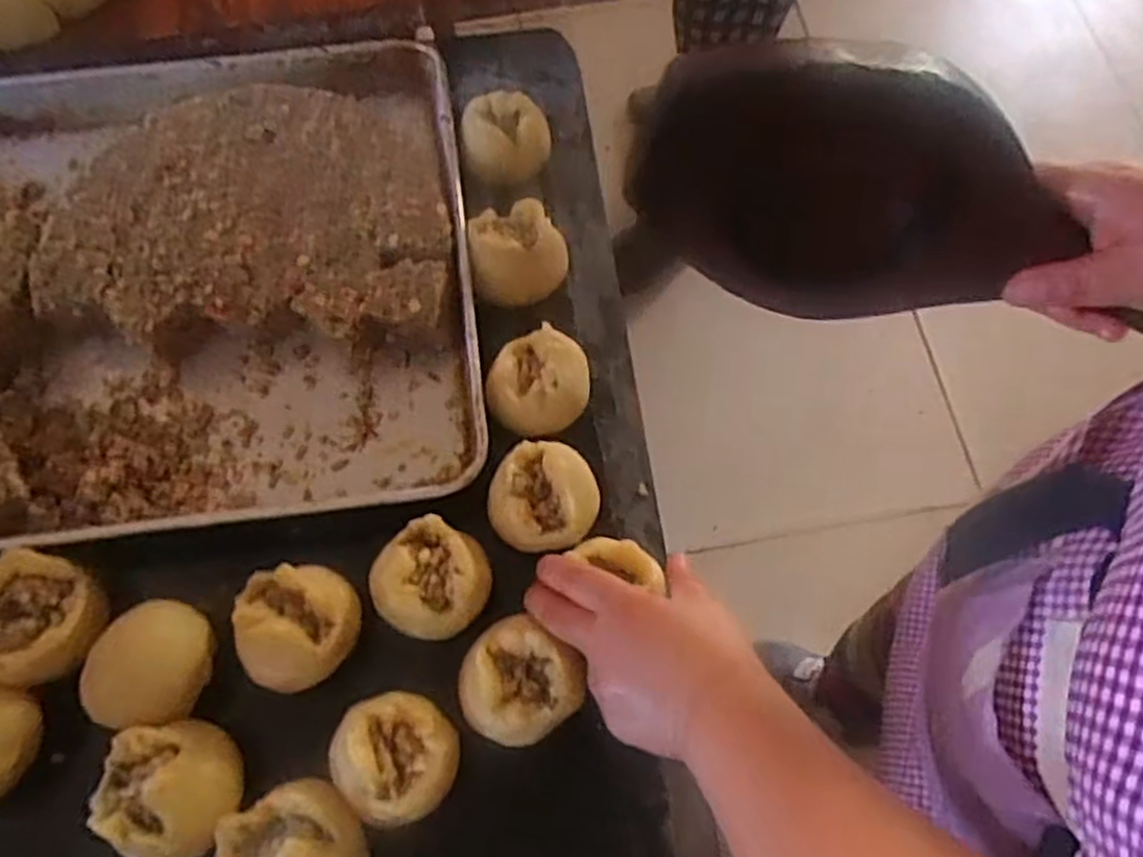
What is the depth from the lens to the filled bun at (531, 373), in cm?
56.6
